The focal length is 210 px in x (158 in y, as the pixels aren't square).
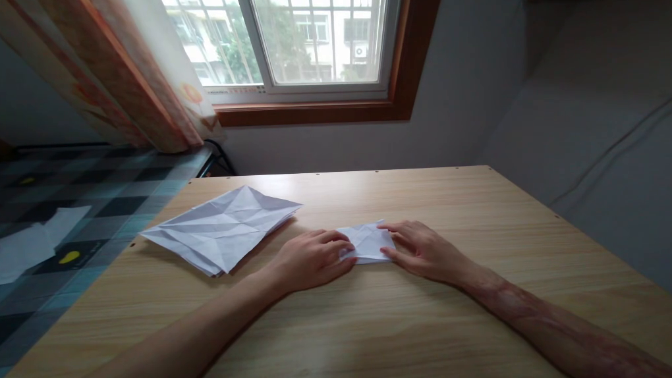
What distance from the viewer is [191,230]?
425 mm

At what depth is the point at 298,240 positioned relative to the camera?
0.344 meters

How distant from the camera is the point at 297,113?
3.585 ft

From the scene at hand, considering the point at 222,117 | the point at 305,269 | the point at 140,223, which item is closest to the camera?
the point at 305,269

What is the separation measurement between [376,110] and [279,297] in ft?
3.740

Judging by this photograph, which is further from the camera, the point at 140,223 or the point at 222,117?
the point at 222,117

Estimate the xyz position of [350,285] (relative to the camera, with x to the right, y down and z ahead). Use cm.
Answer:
(2.4, 20.6, 32.2)

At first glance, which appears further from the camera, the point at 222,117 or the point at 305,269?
the point at 222,117

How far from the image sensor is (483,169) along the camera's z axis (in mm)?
641

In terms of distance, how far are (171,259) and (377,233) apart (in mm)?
381

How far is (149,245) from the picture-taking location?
16.28 inches

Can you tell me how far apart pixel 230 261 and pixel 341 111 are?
1041mm

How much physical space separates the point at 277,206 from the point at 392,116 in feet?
3.107

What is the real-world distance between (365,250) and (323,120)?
98.5 centimetres

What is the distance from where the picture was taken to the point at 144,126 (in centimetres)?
88.0

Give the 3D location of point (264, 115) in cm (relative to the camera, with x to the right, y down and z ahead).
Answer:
(-33.9, -47.0, 107.7)

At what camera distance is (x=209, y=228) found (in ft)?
1.432

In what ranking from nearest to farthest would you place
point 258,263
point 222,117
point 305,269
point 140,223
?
1. point 305,269
2. point 258,263
3. point 140,223
4. point 222,117

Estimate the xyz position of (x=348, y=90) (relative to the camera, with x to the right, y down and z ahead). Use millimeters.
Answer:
(68, -655, 1108)

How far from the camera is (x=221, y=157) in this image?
3.809 feet

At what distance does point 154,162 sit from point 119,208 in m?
0.352

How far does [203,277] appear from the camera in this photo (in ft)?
1.151
